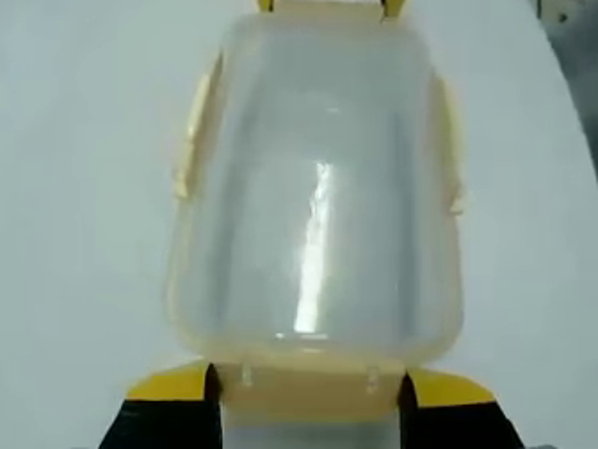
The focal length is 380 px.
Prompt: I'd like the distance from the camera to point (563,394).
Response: It's roughly 172 mm from the lens.

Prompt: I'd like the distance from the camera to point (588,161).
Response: It's roughly 230 mm from the lens.

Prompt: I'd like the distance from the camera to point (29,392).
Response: It's roughly 174 mm from the lens.

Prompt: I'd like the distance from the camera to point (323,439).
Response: It's roughly 172 mm from the lens.

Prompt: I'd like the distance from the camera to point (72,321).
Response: It's roughly 193 mm from the lens.

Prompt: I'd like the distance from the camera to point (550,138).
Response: It's roughly 237 mm from the lens.

